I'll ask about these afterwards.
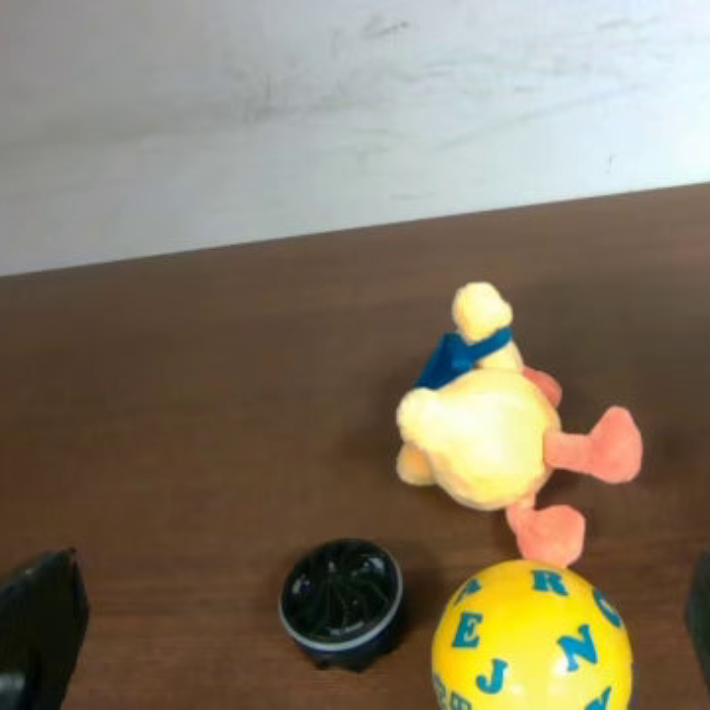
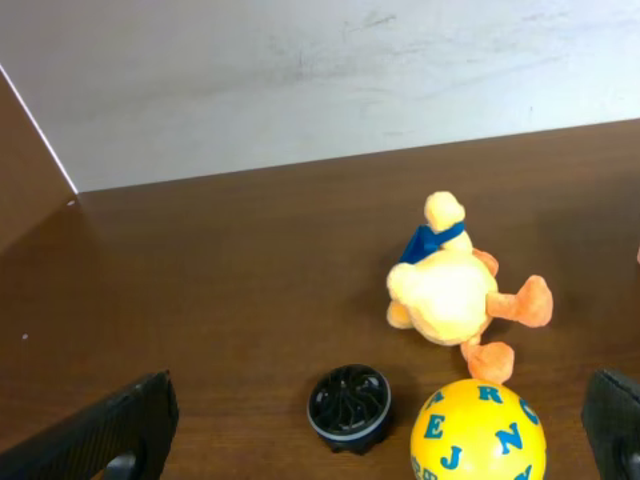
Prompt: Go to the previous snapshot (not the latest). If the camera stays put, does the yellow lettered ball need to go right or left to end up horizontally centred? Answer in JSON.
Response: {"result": "left"}

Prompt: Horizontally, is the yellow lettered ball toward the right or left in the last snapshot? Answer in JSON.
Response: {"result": "right"}

